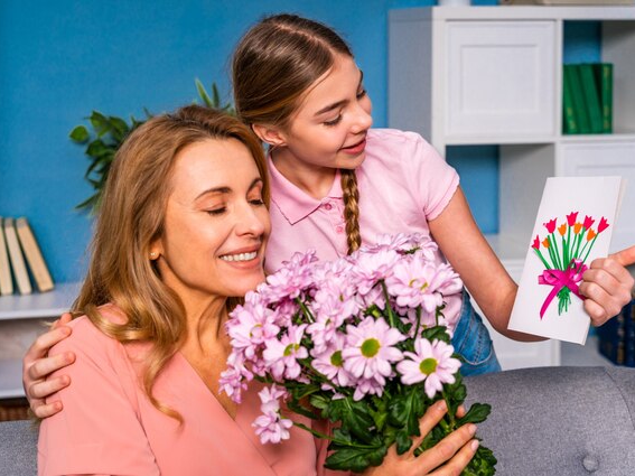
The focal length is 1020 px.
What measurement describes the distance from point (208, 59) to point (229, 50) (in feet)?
0.27

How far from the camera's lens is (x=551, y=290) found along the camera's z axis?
167 centimetres

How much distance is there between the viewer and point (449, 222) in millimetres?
2105

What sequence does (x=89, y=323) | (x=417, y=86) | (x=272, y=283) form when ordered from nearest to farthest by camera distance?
(x=272, y=283) < (x=89, y=323) < (x=417, y=86)

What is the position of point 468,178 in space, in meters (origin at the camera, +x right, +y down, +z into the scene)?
(0.60, -0.24, 4.03)

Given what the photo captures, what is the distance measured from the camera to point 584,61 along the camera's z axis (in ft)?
13.3

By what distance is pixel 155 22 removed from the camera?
3.78m

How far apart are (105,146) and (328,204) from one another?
69.3 inches

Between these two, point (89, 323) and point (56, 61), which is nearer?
point (89, 323)

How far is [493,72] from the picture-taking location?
3.56m

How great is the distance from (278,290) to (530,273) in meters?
0.57

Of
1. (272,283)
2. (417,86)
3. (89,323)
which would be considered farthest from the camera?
(417,86)

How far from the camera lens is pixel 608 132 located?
382cm

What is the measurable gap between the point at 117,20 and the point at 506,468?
8.10 feet

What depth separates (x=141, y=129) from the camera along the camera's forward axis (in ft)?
5.83

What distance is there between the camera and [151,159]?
1722 millimetres

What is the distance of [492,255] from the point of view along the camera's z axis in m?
2.07

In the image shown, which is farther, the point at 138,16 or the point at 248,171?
the point at 138,16

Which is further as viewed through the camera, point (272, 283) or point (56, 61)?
point (56, 61)

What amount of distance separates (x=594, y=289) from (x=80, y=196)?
101 inches

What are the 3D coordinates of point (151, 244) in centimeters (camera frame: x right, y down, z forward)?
(-29, 1, 176)

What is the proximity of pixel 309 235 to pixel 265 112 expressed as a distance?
0.93 ft

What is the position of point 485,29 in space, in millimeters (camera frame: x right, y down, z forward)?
(583, -723, 3520)
